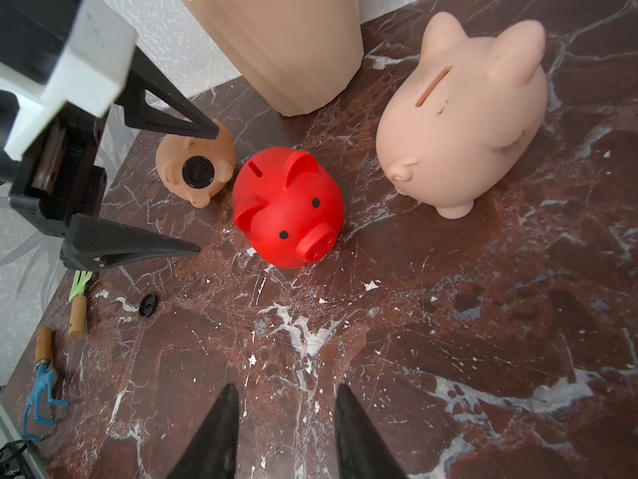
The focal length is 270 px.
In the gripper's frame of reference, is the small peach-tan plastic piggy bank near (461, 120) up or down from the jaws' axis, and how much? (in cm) 7.6 up
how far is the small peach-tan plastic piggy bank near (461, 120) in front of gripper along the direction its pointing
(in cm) 12.6
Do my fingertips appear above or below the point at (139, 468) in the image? above
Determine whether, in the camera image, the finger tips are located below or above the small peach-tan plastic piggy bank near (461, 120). below
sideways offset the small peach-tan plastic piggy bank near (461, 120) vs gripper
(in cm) 11.3 right
